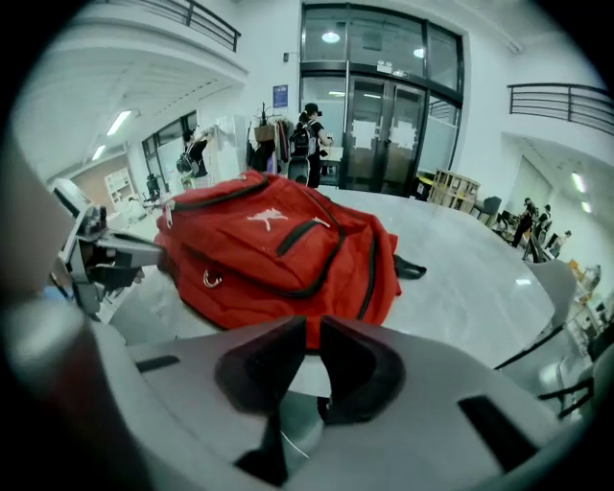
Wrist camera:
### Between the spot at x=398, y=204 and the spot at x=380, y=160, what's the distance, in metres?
Roughly 2.974 m in a straight line.

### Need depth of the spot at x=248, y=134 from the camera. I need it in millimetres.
It's about 2076 mm away.

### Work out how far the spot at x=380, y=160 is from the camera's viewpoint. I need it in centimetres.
Its depth is about 272.6 cm.

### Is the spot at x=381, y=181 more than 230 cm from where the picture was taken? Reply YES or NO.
YES

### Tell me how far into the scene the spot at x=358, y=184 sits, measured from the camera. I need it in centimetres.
Roughly 314.1 cm from the viewpoint.

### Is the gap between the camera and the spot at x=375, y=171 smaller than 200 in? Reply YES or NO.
YES

